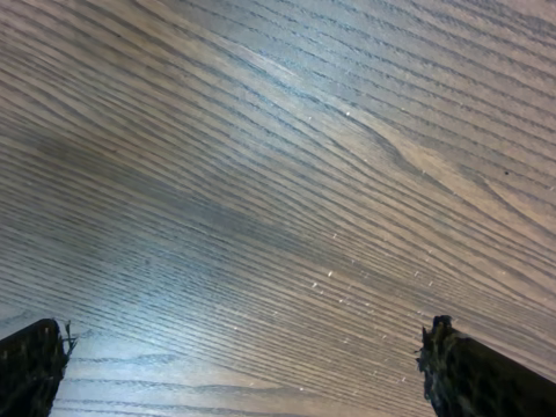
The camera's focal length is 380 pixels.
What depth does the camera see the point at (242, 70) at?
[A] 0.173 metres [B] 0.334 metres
A

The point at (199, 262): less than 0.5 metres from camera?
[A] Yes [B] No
A

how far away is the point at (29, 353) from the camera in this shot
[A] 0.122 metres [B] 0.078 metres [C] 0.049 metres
B

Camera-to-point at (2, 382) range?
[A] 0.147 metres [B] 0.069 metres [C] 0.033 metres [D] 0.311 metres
B

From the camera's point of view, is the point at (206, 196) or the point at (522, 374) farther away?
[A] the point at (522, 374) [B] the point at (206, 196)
B

